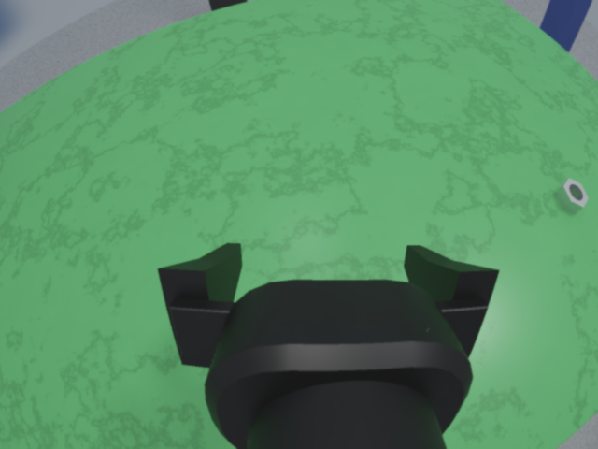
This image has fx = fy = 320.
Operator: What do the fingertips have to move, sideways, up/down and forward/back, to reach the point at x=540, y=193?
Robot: Right: 24.1 cm, then up: 0.3 cm, then forward: 12.9 cm
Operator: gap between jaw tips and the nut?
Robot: 28.5 cm
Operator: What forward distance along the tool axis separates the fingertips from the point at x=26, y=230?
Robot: 12.9 cm
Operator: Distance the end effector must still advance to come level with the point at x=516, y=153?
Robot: 16.9 cm
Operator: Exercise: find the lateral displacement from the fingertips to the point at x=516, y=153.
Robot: Right: 22.8 cm
